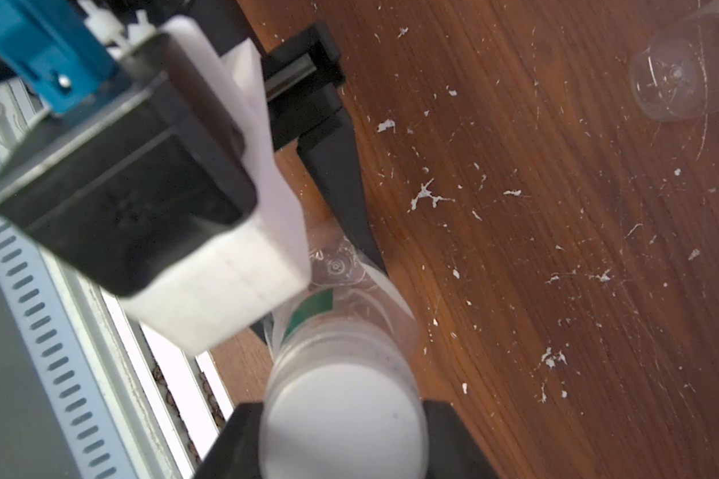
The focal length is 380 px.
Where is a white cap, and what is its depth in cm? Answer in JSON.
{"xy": [343, 418], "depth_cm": 8.2}
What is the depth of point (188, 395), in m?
0.291
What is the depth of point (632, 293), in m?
0.294
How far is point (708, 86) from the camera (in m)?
0.236
